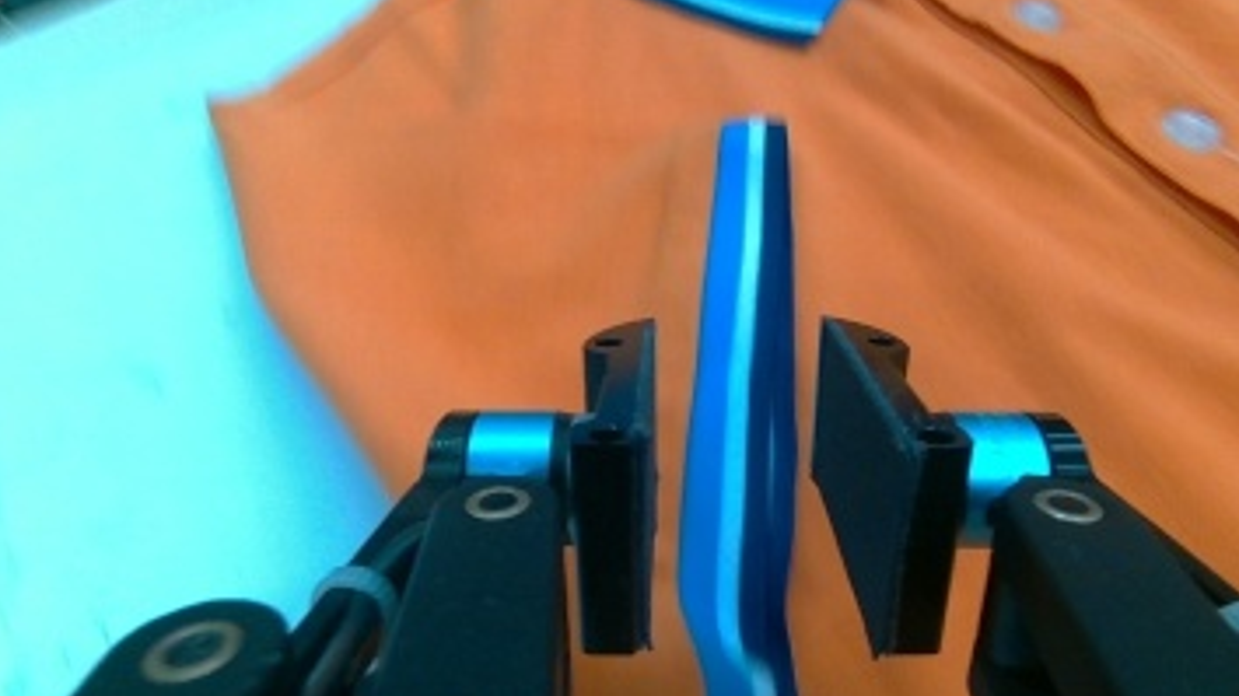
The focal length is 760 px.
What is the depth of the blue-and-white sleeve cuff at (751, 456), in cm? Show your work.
True size ≈ 2.0 cm
Edges: (687, 458), (795, 455)
Size in the image = √((795 − 687)² + (458 − 455)²) = 108 px
Distance = focal length × true size ÷ size in the image = 760 × 2.0 ÷ 108 = 14.1 cm
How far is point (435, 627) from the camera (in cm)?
5.7
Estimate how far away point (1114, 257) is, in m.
0.160
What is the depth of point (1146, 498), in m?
0.137
